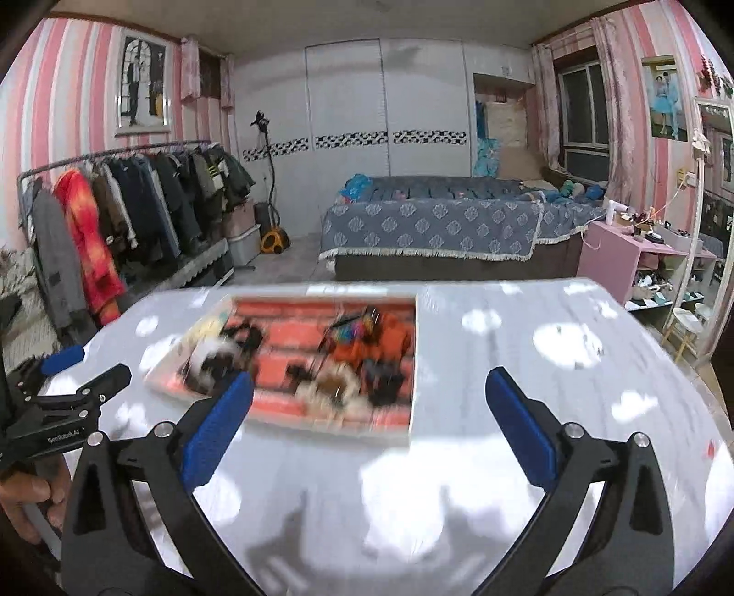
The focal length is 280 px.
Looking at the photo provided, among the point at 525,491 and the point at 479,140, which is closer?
the point at 525,491

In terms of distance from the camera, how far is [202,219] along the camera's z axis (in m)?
1.927

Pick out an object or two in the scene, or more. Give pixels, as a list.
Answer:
- tray (408, 367)

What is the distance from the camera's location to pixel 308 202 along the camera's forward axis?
3.417m

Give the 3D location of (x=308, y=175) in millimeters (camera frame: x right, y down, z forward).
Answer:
(-725, -1449, 3265)

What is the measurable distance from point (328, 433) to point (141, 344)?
0.402 meters

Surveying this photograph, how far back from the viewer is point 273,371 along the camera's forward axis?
0.331 metres

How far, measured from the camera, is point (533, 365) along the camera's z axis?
0.288 meters

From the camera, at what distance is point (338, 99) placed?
9.236 feet

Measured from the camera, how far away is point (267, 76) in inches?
103.47

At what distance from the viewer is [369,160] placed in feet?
10.402

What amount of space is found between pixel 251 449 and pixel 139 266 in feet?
6.824

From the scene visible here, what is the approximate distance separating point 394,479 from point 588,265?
187.4 cm

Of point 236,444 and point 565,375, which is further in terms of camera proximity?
point 565,375

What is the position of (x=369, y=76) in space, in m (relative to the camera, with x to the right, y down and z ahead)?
(0.026, -2.561, 2.652)

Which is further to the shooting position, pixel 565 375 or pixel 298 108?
pixel 298 108

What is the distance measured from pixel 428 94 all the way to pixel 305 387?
3545 mm

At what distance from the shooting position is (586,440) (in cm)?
5.3
